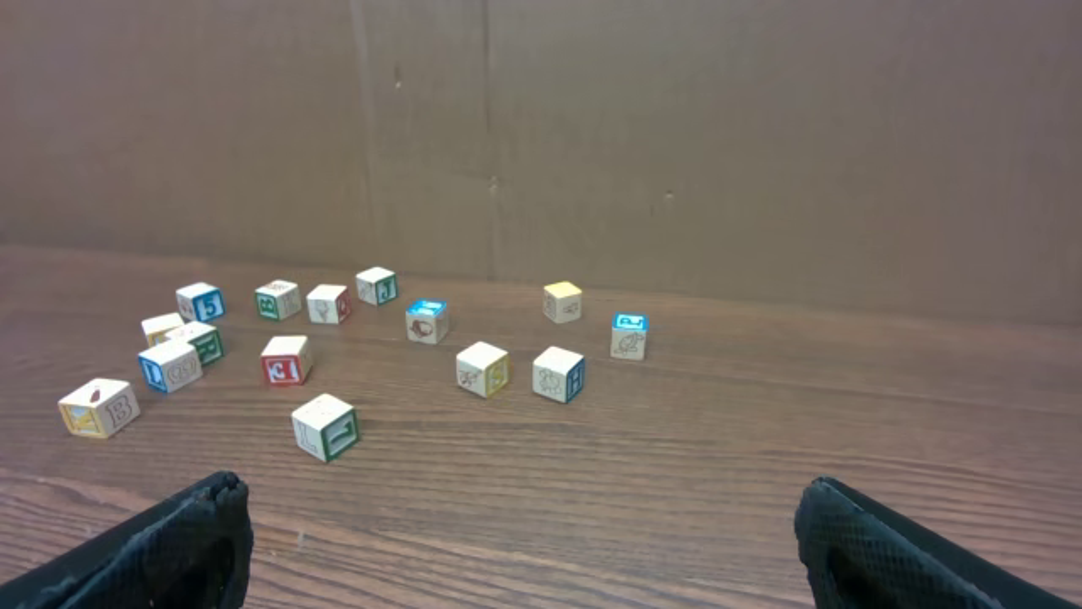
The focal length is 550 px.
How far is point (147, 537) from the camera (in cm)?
6.9
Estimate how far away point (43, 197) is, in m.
0.752
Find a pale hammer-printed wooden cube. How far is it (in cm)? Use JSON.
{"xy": [98, 406], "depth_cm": 38.0}
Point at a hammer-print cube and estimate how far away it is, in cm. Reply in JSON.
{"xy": [288, 354], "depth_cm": 44.2}
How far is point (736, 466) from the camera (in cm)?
37.0
